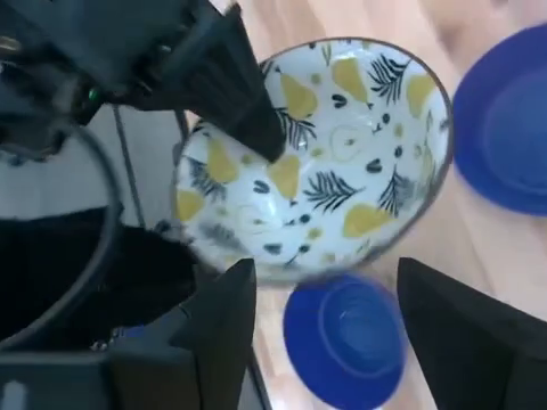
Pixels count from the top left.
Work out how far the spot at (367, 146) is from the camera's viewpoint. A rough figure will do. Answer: 192 mm.
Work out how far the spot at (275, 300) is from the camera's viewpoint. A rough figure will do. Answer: 421 mm.
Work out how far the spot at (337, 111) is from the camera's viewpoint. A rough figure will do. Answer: 197 mm.
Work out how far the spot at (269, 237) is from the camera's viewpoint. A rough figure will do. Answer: 200 mm.
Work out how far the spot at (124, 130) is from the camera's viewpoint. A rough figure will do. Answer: 2391 mm.
